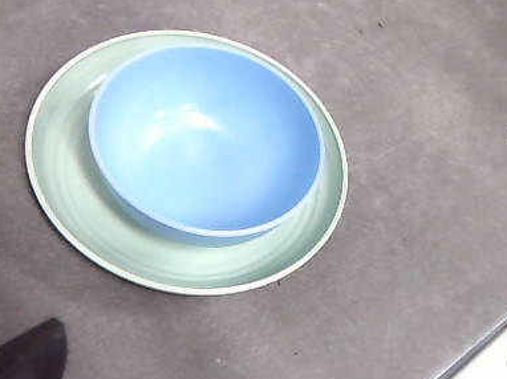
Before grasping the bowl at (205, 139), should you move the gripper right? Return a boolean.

False

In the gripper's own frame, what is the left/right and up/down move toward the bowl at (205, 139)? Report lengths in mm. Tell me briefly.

Move 60 millimetres left and 42 millimetres down.

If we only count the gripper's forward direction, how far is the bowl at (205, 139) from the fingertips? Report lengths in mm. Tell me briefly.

Roughly 290 millimetres ahead of the tips.

